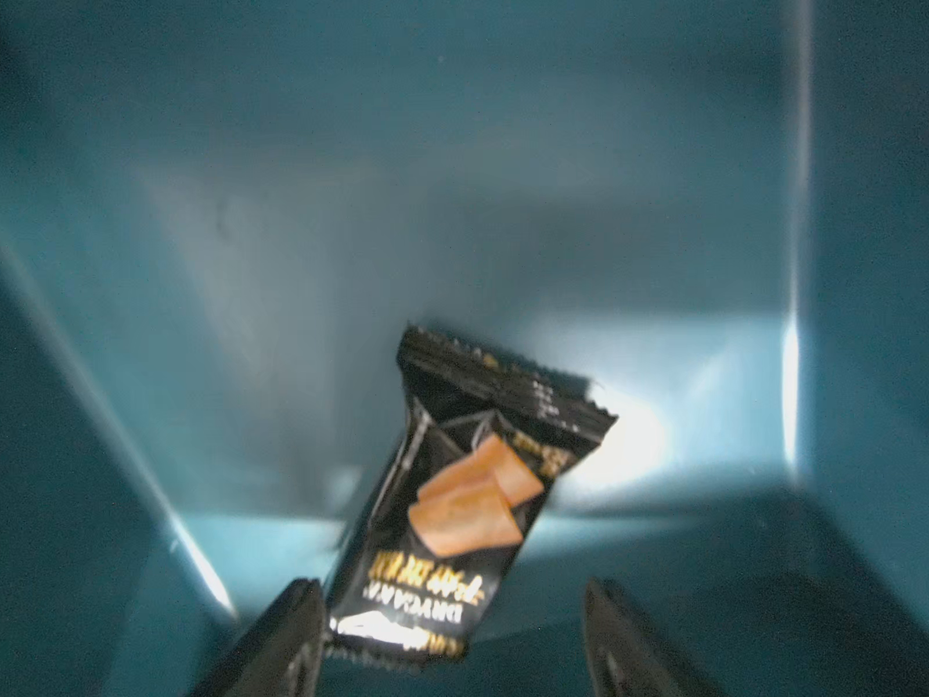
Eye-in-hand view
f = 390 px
Robot, how far forward along the tool axis is the black cookie packet located at (494, 434) from your fingertips (centimeters)?
1.8 centimetres
In the wrist view, how should the gripper be shifted to sit in line with the black cookie packet located at (494, 434) (centimeters)?
1.4 centimetres right and 2.9 centimetres up
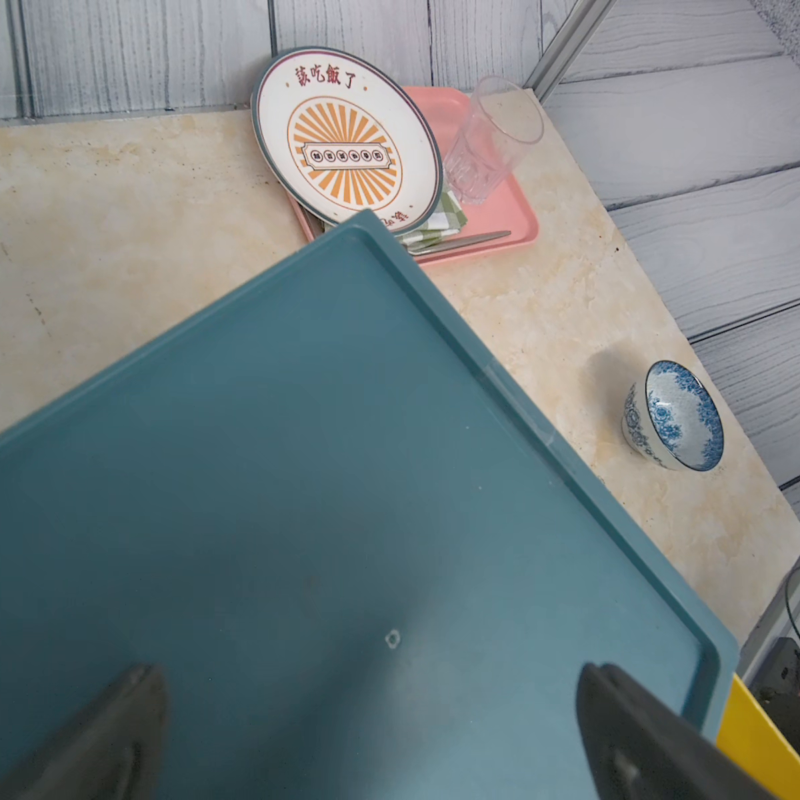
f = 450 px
Robot, how far forward along the tool axis is the blue case located at (305, 485) from your fingertips (centimeters)?
3.9 centimetres
In the wrist view, how should the gripper be shifted to sit in line with the blue case located at (305, 485) (centimeters)?
1.4 centimetres left and 1.9 centimetres up
